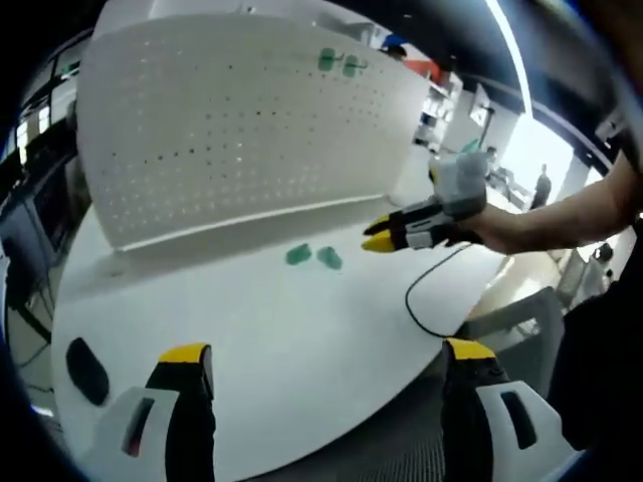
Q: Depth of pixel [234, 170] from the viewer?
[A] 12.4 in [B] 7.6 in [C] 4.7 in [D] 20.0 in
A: [A] 12.4 in
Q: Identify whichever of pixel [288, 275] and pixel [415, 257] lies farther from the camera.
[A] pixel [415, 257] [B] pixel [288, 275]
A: [A] pixel [415, 257]
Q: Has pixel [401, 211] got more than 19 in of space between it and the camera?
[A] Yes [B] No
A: [B] No
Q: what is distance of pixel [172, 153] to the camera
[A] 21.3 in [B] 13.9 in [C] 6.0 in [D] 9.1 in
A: [D] 9.1 in
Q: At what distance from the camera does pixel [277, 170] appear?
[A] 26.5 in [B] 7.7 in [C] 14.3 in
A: [C] 14.3 in
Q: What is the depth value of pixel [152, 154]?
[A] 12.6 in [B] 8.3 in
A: [B] 8.3 in
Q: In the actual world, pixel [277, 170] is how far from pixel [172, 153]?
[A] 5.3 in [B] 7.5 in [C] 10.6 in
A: [B] 7.5 in
